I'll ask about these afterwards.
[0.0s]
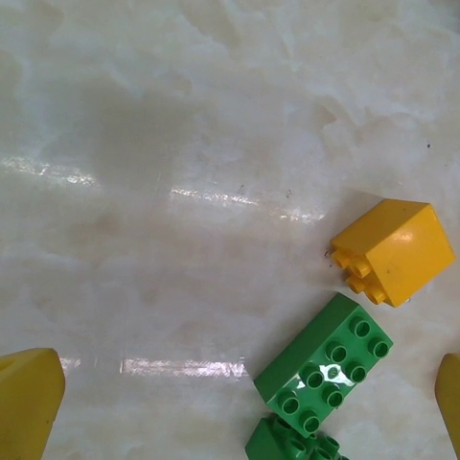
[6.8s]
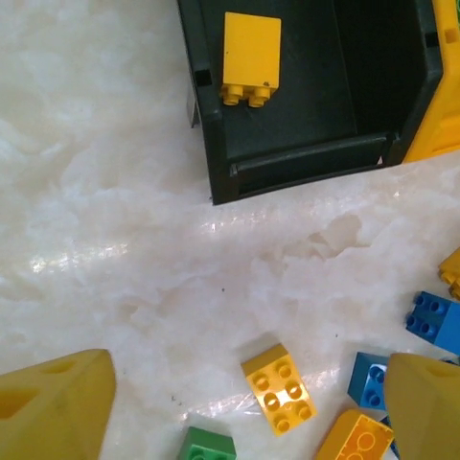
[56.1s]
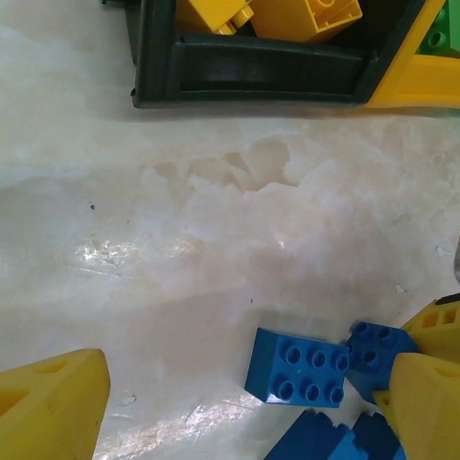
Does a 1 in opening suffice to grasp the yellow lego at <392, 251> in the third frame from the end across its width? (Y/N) N
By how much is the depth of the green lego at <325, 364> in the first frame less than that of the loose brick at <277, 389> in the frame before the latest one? 2.6 in
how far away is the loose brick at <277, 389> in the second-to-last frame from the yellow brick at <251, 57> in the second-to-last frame 7.9 in
